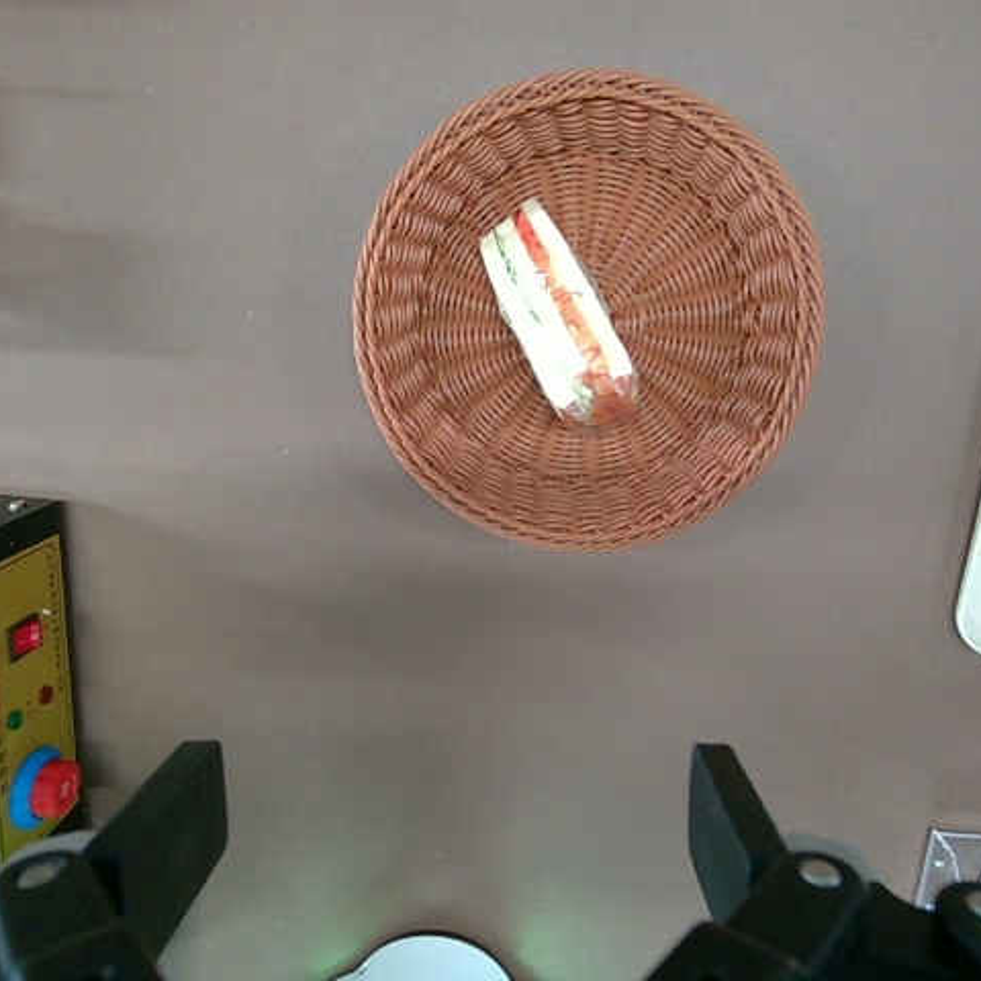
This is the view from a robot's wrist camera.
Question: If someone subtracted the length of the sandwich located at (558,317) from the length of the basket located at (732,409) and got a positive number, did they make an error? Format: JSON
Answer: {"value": "no"}

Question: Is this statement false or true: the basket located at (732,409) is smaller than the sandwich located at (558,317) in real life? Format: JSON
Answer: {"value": "false"}

